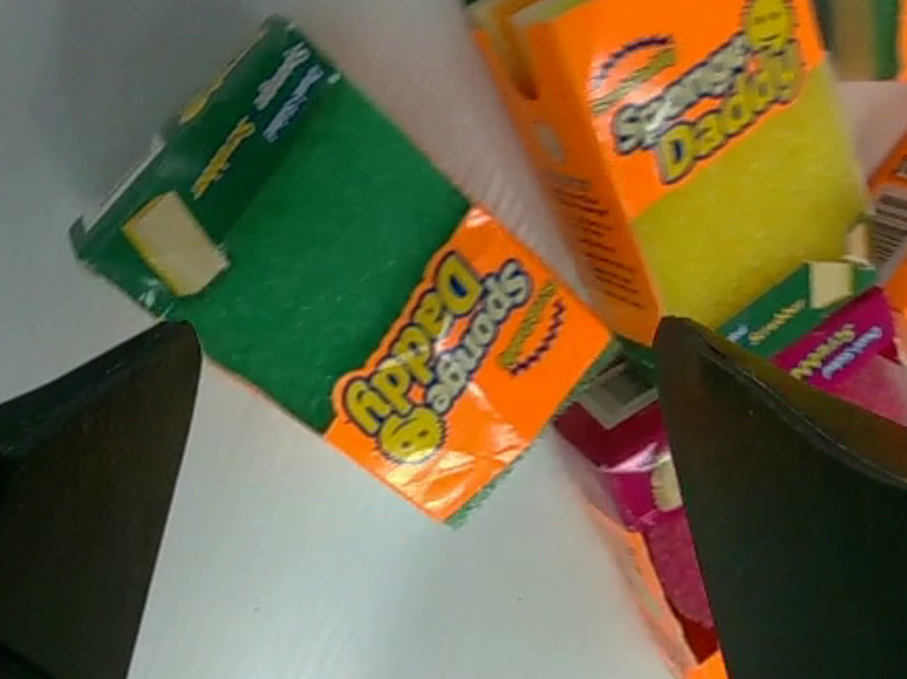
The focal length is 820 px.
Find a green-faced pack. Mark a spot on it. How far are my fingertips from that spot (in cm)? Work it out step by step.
Where the fingertips would meet: at (423, 340), depth ≈ 14.9 cm
Green-faced pack: at (347, 287), depth ≈ 19.4 cm
Forward = object depth - fingertip depth = 19.4 - 14.9 = 4.5 cm
Right of the fingertips ≈ -1.8 cm
Down from the fingertips ≈ -0.7 cm
Distance = √(forward² + right² + down²) = √(4.5² + (-1.8)² + (-0.7)²) = 4.9 cm
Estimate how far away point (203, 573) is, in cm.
25.3
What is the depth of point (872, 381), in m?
0.252
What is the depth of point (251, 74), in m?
0.176
